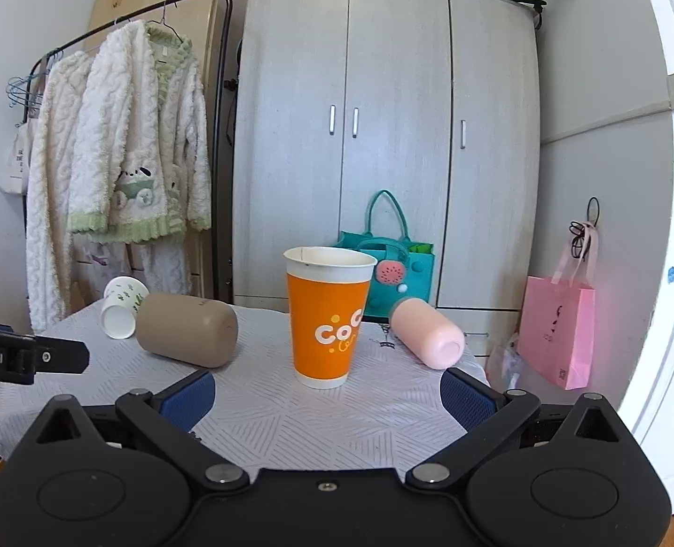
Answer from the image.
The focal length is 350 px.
Locate the pink cup and estimate the distance from the camera (centimetres).
427,335, 39.6 cm
how far the point at 498,195 from the orange paper cup @ 327,316
around 101.3 cm
is there a white patterned paper cup here
yep
Give a pixel on the tan cup, and its distance along the optical axis in centimetres.
186,329, 34.2 cm
